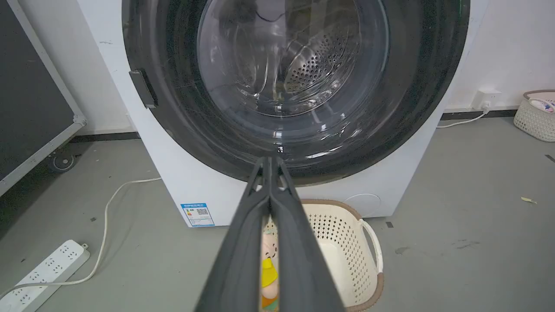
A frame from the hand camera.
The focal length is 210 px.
Prompt: how far away is point (115, 151) from the camera in this shot
Tell me briefly.
Response: Around 101.8 cm.

Prompt: From the camera, how far is point (244, 139)? Answer in a sentence.
Response: It's roughly 41.8 cm from the lens.

Prompt: Which one is more in the foreground, point (160, 246) or point (416, 102)? Answer in a sentence.
Response: Point (416, 102) is in front.

Prompt: For the log: distance between point (160, 246) and point (268, 293)? Tell me briefly.
Response: Close to 37.7 cm.

